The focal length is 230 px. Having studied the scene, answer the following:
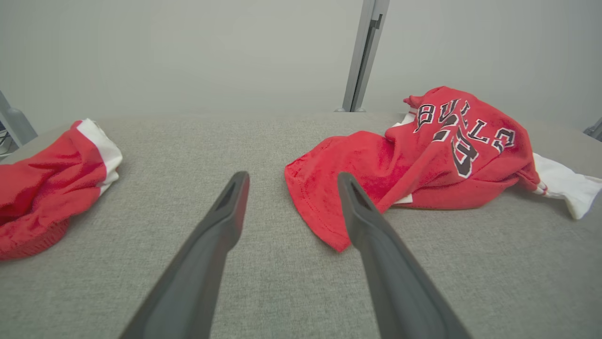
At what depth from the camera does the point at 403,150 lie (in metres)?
0.24

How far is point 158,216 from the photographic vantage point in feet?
0.68

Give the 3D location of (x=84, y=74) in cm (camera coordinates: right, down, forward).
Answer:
(-57.7, -24.0, 59.4)

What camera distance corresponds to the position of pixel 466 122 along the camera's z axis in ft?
0.95

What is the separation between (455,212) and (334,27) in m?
0.54

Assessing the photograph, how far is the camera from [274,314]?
155 mm

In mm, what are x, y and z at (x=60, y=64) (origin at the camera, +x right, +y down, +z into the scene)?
(-628, -261, 574)

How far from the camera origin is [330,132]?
344 mm

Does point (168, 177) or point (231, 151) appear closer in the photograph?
point (168, 177)

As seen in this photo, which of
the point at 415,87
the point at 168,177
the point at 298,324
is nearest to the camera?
the point at 298,324

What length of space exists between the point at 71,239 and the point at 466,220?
0.36m

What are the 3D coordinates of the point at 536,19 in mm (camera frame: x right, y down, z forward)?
(672, -408, 600)

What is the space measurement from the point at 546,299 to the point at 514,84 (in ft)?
2.73

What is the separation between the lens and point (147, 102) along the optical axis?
0.66 meters

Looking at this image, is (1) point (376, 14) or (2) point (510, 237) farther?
(1) point (376, 14)

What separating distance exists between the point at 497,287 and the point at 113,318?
284 mm

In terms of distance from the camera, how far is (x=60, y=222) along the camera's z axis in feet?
0.60

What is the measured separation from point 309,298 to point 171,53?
2.177 ft

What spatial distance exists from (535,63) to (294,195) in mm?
942

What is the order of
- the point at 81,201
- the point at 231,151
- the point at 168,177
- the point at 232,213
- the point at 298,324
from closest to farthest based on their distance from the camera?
the point at 232,213
the point at 298,324
the point at 81,201
the point at 168,177
the point at 231,151

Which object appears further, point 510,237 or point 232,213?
point 510,237

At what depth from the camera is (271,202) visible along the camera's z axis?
22.9 cm

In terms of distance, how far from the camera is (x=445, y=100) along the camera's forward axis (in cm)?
33.5
